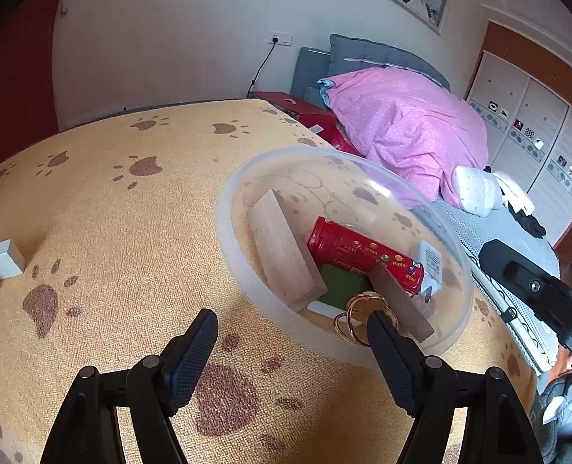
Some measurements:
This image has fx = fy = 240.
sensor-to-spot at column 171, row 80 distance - 109.9 cm
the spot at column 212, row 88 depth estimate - 125.9 cm
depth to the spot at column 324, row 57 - 130.8 cm
